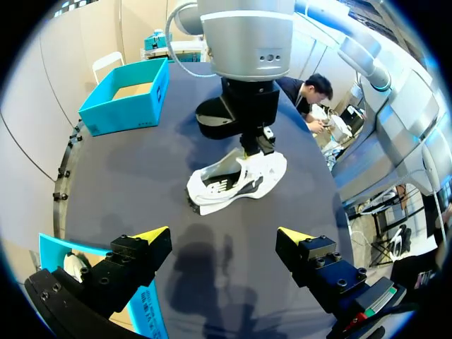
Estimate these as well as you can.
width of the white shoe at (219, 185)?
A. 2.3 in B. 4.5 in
B

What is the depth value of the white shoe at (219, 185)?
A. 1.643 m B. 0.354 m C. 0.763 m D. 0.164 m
B

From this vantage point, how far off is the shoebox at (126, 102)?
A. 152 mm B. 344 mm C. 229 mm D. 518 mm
B

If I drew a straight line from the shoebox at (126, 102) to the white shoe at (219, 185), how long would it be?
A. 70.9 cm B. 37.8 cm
B

